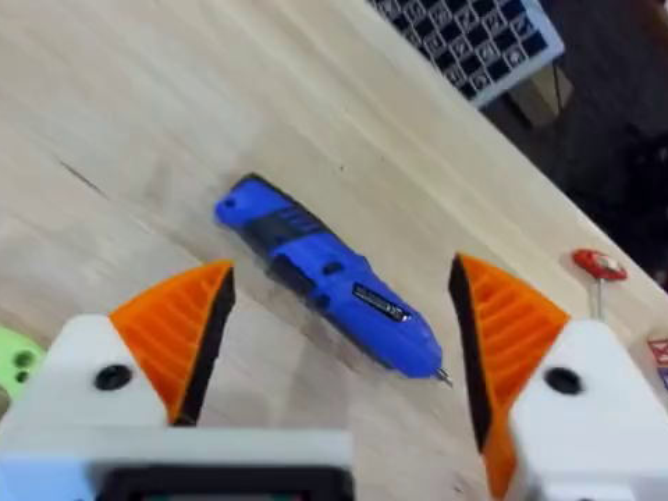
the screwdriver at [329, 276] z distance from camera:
0.359 m
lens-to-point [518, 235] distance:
0.519 m
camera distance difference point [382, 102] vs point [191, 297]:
0.312 m
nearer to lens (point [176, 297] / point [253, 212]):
point [176, 297]
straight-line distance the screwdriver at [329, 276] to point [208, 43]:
0.207 m
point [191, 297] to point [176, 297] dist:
0.005 m
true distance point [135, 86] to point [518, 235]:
0.379 m
